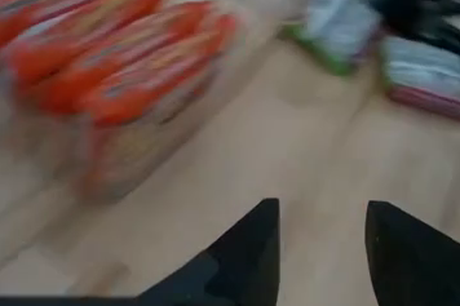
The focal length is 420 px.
Is the orange-red Maruchan packet at x=0, y=20 sitting left or right of the fingertips? Answer in a sentence.
=> For the orange-red Maruchan packet at x=0, y=20, it's left.
What's the distance to the orange spicy chicken packet at x=133, y=131 from the camera position (inches)? Tell me briefly.
=> Maybe 10.7 in.
How far should you strafe to line up with the orange spicy chicken packet at x=133, y=131 (inches)? Answer in a sentence.
=> It comes to 4.4 in left.
Can you tell how far the orange-red Maruchan packet at x=0, y=20 is from the camera (inches)? Tell me briefly.
=> 10.4 in or so.
In the wrist cam view, is the orange-red Maruchan packet at x=0, y=20 up or down from where the gripper points, and by how much (inches)? Answer in a sentence.
=> That's 1.6 in up, gripper frame.
